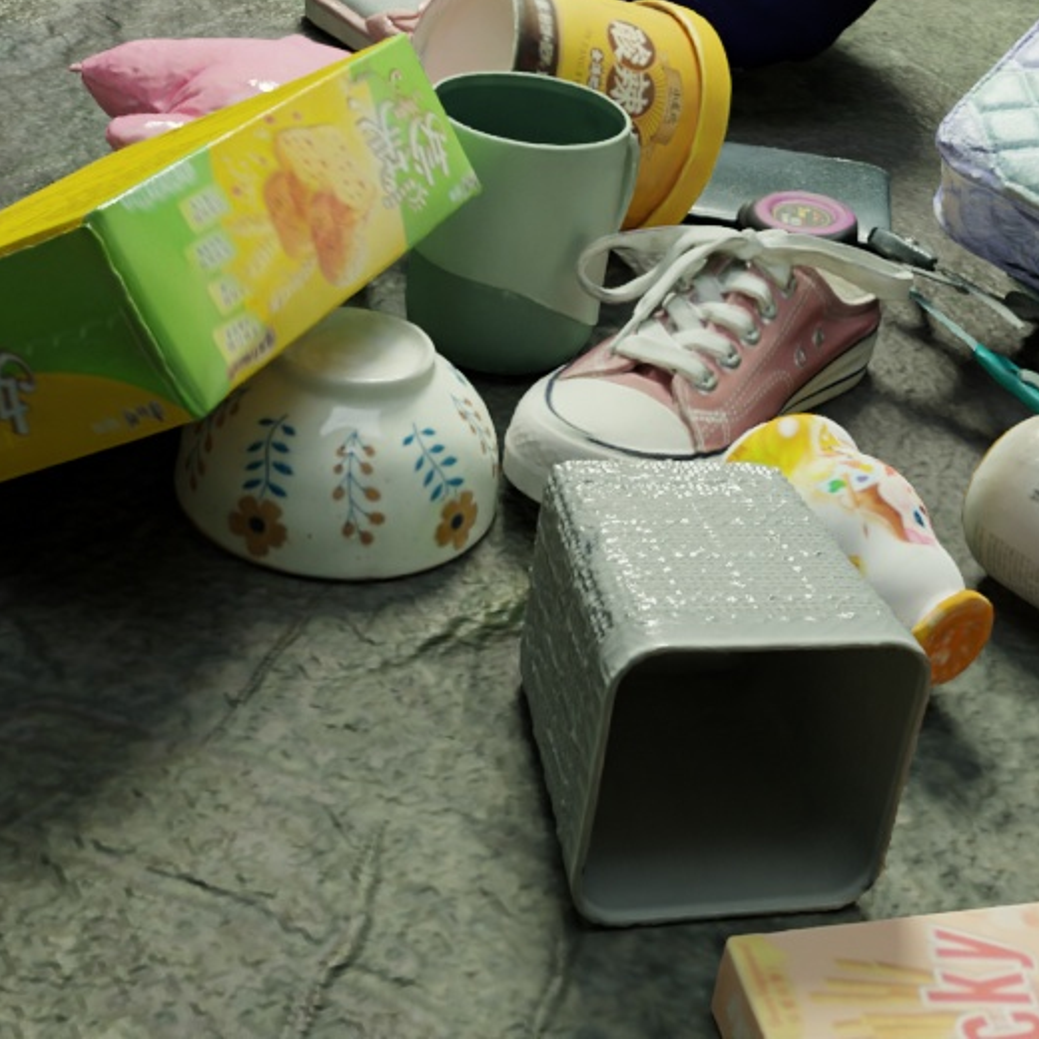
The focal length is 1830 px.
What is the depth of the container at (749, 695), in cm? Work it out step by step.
Edge pixels: (723, 461), (723, 918)
Real span across the view ≈ 13.3 cm
Apparent span = 918 - 461 = 457 px
Distance from the camera = focal length * real span / apparent span = 1830 * 13.3 / 457 = 53.3 cm
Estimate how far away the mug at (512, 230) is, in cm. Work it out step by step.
Edge pixels: (519, 73), (519, 376)
Real span across the view ≈ 12.7 cm
Apparent span = 376 - 73 = 303 px
Distance from the camera = focal length * real span / apparent span = 1830 * 12.7 / 303 = 76.7 cm
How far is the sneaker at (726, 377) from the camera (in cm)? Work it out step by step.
Edge pixels: (532, 388), (907, 289)
Real span across the view ≈ 15.3 cm
Apparent span = sqrt((907 - 532)^2 + (388 - 289)^2) = 388 px
Distance from the camera = focal length * real span / apparent span = 1830 * 15.3 / 388 = 72.2 cm
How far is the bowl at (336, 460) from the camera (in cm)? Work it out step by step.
Edge pixels: (179, 443), (498, 443)
Real span across the view ≈ 11.2 cm
Apparent span = 498 - 179 = 319 px
Distance from the camera = focal length * real span / apparent span = 1830 * 11.2 / 319 = 64.3 cm
